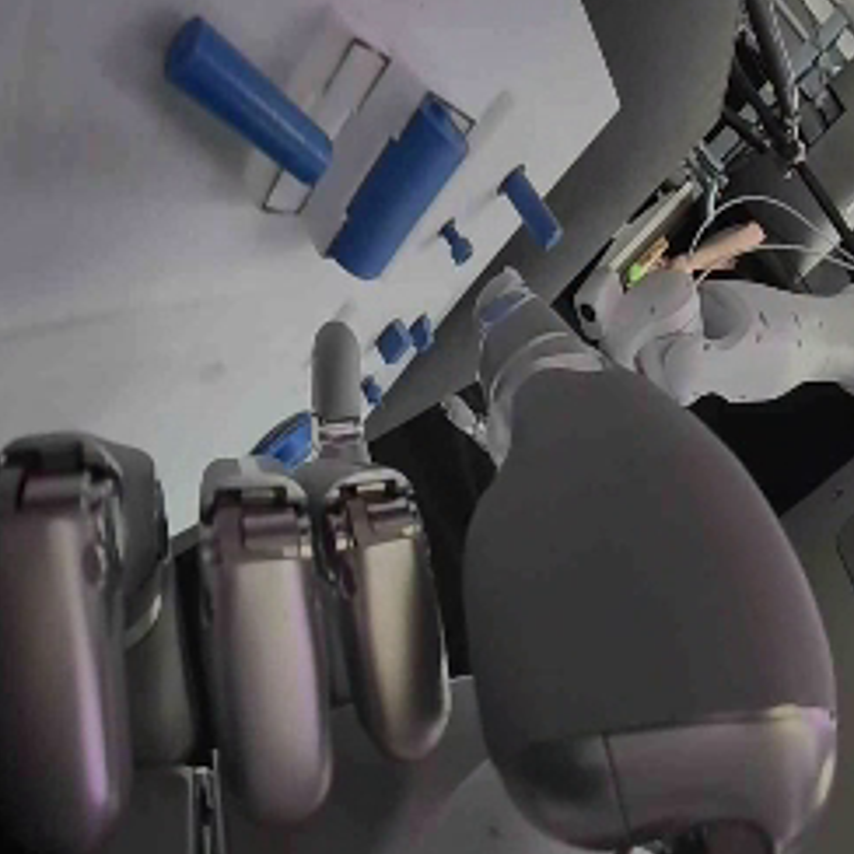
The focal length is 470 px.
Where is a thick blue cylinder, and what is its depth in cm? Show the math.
Location: (411, 176)
Edges: (344, 267), (449, 119)
Size in pixels = √((449 - 344)² + (267 - 119)²) = 181 px
True size ≈ 6.1 cm
Distance = focal length · true size / size in pixels = 470 · 6.1 / 181 = 15.8 cm
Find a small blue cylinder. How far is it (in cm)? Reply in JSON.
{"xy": [204, 64], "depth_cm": 8.6}
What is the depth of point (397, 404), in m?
0.565
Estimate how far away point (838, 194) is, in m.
1.150
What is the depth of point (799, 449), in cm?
231.5
